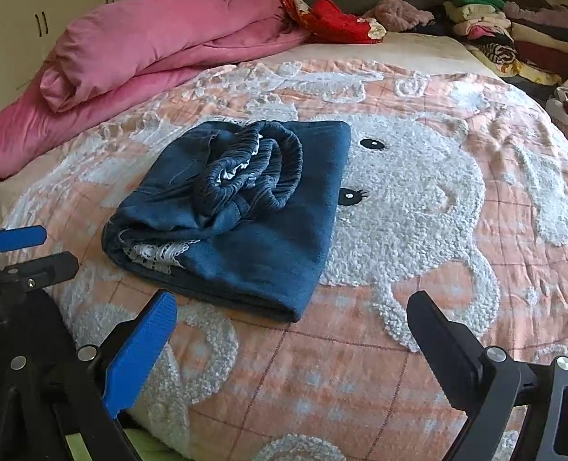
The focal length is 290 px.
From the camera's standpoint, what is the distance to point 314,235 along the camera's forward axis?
20.7cm

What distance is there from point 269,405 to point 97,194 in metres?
0.329

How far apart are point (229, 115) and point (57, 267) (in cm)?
35.8

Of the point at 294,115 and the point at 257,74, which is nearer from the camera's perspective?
the point at 294,115

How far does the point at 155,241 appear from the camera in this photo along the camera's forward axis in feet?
0.700

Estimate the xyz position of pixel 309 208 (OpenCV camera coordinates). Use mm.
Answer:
(20, -17, 223)

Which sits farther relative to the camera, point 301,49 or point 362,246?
point 301,49

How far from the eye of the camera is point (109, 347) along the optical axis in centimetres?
6.9

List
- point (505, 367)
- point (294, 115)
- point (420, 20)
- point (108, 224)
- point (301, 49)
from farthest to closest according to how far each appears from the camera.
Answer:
point (420, 20)
point (301, 49)
point (294, 115)
point (108, 224)
point (505, 367)

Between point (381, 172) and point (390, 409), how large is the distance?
21.7 cm

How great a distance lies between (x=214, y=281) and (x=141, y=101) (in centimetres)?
67.8

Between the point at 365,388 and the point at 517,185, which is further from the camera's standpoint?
the point at 517,185

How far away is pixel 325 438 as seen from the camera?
5.39 inches

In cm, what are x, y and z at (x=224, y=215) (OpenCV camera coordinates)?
(-4.5, -1.1, 21.1)

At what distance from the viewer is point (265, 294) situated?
176mm

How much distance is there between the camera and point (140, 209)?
20.2cm

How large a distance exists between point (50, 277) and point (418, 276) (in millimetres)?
248

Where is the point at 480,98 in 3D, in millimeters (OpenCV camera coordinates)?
(395, -260, 428)

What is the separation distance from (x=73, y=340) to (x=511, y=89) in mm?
950

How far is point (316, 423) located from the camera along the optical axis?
0.144m

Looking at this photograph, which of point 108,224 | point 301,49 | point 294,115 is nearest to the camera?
point 108,224

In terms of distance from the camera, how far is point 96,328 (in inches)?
8.32

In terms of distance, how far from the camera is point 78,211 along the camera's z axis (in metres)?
0.306
